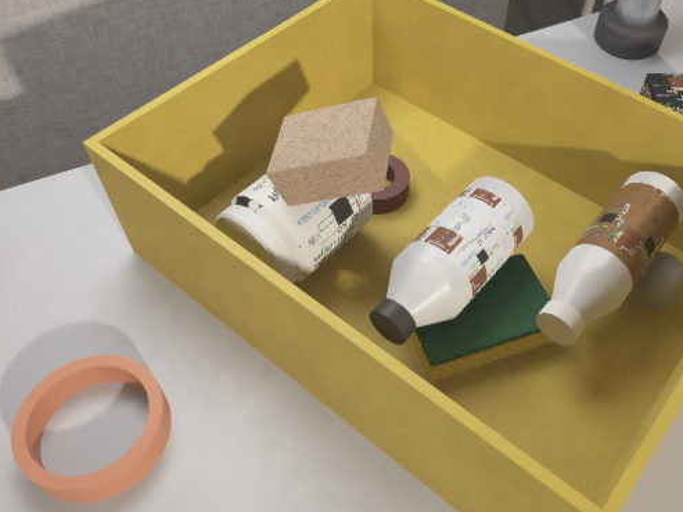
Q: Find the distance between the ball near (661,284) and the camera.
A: ~470 mm
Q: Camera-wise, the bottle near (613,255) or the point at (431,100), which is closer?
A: the bottle near (613,255)
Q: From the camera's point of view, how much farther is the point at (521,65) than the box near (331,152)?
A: ~96 mm
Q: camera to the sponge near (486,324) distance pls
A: ~469 mm
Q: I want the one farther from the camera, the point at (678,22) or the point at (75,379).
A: the point at (678,22)
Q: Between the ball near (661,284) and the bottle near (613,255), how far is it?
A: ~63 mm
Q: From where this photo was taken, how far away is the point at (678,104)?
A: ~537 mm
